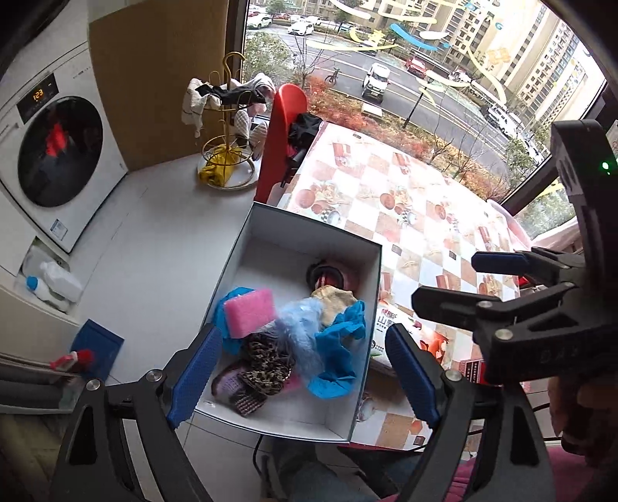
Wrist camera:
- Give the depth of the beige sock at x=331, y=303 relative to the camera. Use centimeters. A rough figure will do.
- roughly 33 centimeters
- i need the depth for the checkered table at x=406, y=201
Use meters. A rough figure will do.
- roughly 0.54 meters
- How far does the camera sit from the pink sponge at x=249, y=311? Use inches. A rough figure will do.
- roughly 10 inches
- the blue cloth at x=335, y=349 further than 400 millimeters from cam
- no
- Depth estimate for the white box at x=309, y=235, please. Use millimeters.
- roughly 367 millimeters
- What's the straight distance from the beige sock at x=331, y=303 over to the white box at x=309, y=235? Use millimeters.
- roughly 111 millimeters
